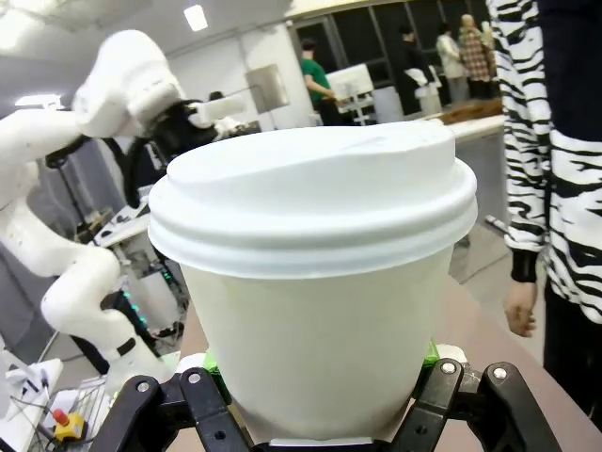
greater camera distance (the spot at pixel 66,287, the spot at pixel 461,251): The spot at pixel 461,251.
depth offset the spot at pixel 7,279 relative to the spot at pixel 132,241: 2.6 feet.
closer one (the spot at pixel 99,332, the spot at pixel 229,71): The spot at pixel 99,332.
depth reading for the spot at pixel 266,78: 19.2 feet.
